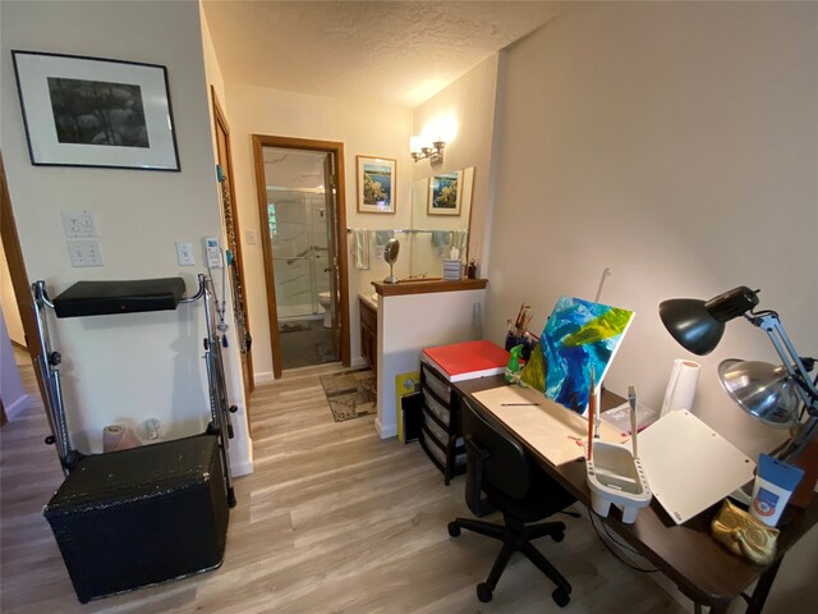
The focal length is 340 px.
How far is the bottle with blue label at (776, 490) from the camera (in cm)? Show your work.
Edges: (784, 461), (760, 521)
Actual size ≈ 15.5 cm
Size in pixels = sqrt((784 - 760)^2 + (521 - 461)^2) = 65 px
Depth = focal length * actual size / size in pixels = 340 * 15.5 / 65 = 81.1 cm
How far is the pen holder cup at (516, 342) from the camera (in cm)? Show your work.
Edges: (505, 340), (532, 349)
Actual size ≈ 15.3 cm
Size in pixels = sqrt((532 - 505)^2 + (349 - 340)^2) = 28 px
Depth = focal length * actual size / size in pixels = 340 * 15.3 / 28 = 185.8 cm
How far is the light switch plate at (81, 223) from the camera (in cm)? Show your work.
Edges: (63, 225), (95, 225)
Actual size ≈ 13.6 cm
Size in pixels = 95 - 63 = 32 px
Depth = focal length * actual size / size in pixels = 340 * 13.6 / 32 = 144.5 cm
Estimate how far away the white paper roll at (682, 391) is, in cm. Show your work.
Edges: (677, 359), (663, 416)
Actual size ≈ 21.1 cm
Size in pixels = sqrt((677 - 663)^2 + (416 - 359)^2) = 59 px
Depth = focal length * actual size / size in pixels = 340 * 21.1 / 59 = 121.6 cm
